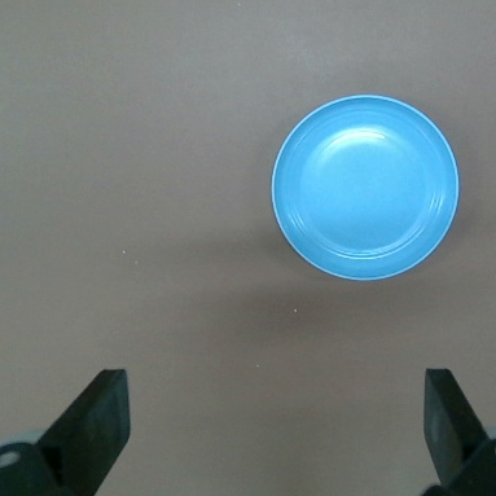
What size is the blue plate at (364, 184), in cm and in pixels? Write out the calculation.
Actual size ≈ 19.6 cm
Edge pixels: (272, 187), (457, 187)
Apparent size = 457 - 272 = 185 px
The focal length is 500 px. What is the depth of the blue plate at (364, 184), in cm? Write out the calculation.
Depth = focal length · actual size / apparent size = 500 · 19.6 / 185 = 53.0 cm
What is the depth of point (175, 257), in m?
0.568
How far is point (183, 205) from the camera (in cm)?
56.1
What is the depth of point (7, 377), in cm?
58.9
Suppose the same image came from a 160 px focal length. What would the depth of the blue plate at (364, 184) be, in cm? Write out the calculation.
Depth = focal length · actual size / apparent size = 160 · 19.6 / 185 = 17.0 cm
